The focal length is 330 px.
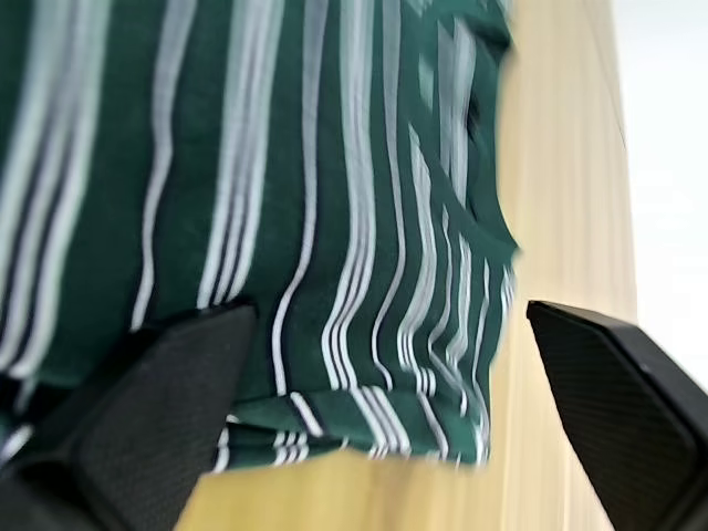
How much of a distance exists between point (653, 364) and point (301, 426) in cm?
8.8

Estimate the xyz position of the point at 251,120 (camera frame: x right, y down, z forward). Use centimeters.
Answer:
(-3.4, -5.0, 10.3)

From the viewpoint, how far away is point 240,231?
3.94 inches

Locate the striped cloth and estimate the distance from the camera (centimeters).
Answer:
[331,221], 11.9 centimeters

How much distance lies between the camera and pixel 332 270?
0.392ft

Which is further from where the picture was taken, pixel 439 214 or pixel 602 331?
pixel 439 214

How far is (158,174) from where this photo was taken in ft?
0.28

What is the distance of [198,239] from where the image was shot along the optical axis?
0.307ft

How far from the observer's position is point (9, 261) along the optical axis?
7.0 cm

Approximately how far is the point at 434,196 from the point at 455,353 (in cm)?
8.3

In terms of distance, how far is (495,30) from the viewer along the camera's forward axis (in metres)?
0.26

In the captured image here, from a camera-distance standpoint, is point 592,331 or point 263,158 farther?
point 263,158

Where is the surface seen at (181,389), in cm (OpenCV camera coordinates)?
(-3.4, 2.0, 6.3)

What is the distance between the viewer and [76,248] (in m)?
0.08

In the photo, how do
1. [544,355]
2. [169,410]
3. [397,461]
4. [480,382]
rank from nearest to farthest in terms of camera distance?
[169,410] → [544,355] → [397,461] → [480,382]

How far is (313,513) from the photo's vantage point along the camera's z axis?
0.11 meters

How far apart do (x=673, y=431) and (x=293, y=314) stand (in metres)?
0.10

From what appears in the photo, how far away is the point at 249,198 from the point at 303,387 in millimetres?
61
